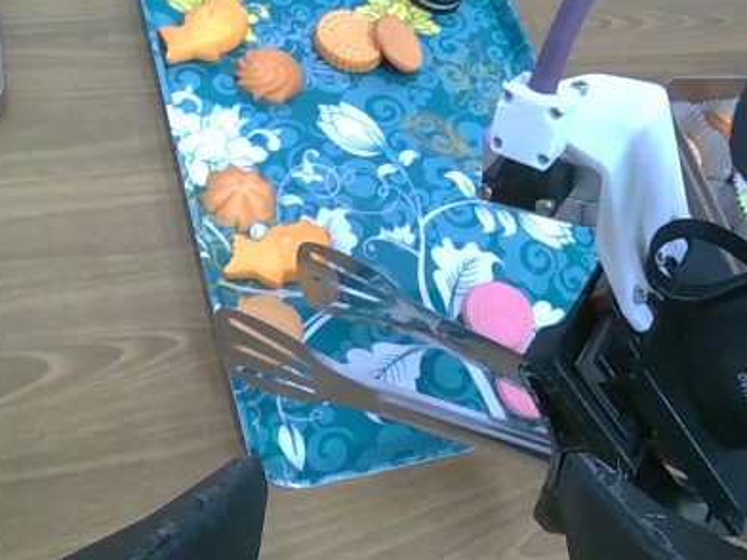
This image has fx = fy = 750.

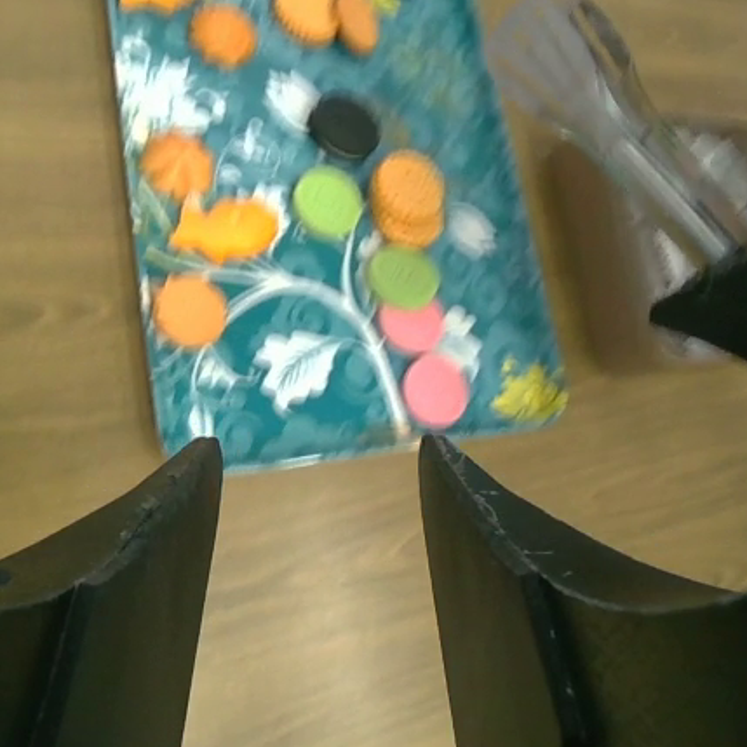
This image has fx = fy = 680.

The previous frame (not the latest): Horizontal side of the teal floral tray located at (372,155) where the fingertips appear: right
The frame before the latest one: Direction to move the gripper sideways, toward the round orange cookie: left.
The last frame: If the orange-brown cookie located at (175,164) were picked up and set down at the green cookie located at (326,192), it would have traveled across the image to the right.
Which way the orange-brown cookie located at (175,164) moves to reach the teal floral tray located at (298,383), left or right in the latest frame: right.
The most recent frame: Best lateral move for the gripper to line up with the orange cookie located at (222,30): left.
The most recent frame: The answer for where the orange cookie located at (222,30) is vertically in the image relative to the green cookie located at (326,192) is up.
